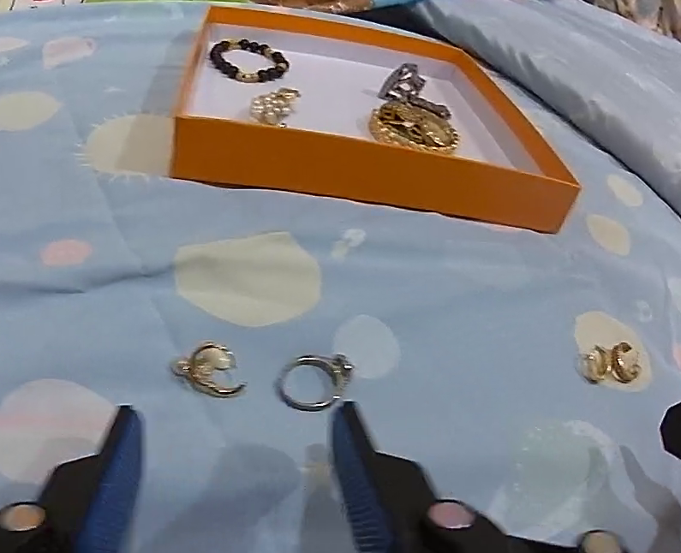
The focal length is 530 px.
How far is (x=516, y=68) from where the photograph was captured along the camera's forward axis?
1.515ft

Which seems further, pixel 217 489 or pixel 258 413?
pixel 258 413

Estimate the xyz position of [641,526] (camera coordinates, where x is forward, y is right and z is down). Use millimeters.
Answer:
(155, 116, 89)

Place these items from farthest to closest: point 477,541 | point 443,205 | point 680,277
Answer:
point 680,277 > point 443,205 > point 477,541

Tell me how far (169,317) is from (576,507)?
156mm

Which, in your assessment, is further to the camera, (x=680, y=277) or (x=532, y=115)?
(x=532, y=115)

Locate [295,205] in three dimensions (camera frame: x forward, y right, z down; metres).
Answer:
(0.231, -0.020, -0.032)

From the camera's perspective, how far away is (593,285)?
0.250 m

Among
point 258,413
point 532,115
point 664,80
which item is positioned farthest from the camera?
point 664,80

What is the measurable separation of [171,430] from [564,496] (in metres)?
0.132

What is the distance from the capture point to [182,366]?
0.156 m

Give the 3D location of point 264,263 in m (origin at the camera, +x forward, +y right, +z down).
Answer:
(0.198, -0.029, -0.005)

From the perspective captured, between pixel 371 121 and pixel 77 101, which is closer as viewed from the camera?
pixel 77 101

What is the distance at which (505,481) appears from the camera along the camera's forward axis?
15.7 centimetres

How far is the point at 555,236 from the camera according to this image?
0.272 meters

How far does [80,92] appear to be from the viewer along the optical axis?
268 millimetres

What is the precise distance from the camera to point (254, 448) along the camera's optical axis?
0.473ft

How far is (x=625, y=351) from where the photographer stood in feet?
0.708

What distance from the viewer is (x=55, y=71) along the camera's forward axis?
0.925 feet

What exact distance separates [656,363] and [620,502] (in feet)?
0.287

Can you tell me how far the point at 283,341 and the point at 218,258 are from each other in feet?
0.144

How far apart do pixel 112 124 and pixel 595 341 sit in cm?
26.1

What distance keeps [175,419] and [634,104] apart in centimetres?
49.6
